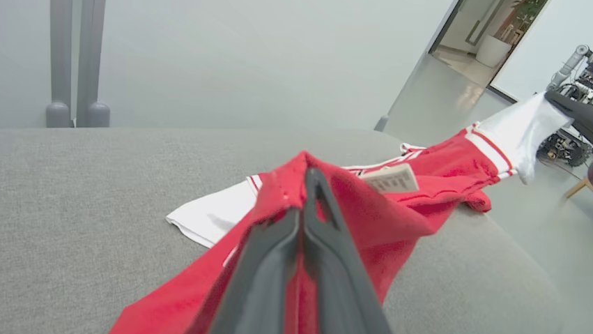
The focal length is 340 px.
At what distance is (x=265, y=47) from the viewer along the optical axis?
0.825 meters

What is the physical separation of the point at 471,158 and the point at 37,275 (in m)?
0.372

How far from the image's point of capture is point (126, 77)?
27.27 inches

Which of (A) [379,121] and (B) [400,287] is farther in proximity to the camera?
(A) [379,121]

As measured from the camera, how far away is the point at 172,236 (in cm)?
34.4

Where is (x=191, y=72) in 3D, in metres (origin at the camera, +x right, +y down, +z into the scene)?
(-0.237, -0.215, 0.764)

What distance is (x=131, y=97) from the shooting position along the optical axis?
2.387 feet

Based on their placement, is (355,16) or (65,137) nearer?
(65,137)

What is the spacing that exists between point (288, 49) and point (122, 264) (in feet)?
2.288

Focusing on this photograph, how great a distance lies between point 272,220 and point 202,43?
0.733 meters

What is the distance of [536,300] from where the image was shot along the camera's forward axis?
529 mm

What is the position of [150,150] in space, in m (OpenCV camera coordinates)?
(-0.191, -0.021, 0.442)

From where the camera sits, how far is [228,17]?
2.375 feet

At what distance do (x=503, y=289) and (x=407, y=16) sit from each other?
814 millimetres

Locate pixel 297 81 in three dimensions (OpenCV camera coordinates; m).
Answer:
(0.004, -0.240, 0.953)

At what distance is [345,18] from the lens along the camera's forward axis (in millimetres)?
893

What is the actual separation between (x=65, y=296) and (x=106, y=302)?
0.031m

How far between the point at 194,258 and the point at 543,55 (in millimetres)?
4260

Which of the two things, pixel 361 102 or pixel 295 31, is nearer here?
pixel 295 31

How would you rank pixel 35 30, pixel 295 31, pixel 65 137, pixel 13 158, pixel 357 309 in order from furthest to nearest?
pixel 295 31 > pixel 35 30 > pixel 65 137 > pixel 13 158 > pixel 357 309

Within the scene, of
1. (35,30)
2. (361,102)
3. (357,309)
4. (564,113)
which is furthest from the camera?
(361,102)

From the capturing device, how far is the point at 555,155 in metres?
2.679

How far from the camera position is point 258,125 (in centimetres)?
98.2
